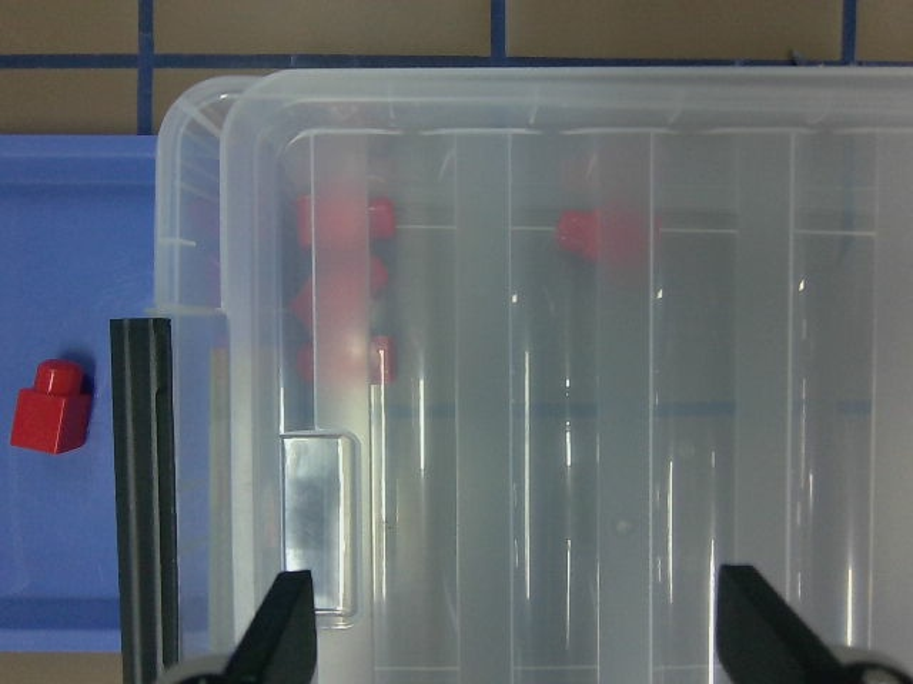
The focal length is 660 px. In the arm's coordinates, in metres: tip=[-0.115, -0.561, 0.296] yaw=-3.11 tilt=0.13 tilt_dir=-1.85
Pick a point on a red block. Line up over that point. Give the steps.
Red block: pixel (52, 409)
Where the gripper would land: (466, 433)
Gap right in the picture ≈ -0.262 m
Gap up in the picture ≈ 0.025 m
Picture right, in the arm's axes = (cos(yaw), sin(yaw)) = (cos(-3.11), sin(-3.11)) = (-1.000, -0.032)
Picture up, in the arm's axes = (-sin(yaw), cos(yaw)) = (0.032, -1.000)
Move = gap right × picture right + gap up × picture up = -0.262 × (-1.000, -0.032) + 0.025 × (0.032, -1.000) = (0.263, -0.017) m
New position = tip + move = (-0.115, -0.561) + (0.263, -0.017) = (0.148, -0.578) m
Distance to move = √(0.263² + (-0.017)²) = 0.264 m
Lined up already (within 0.02 m)? 0.264 ≥ 0.02, so no
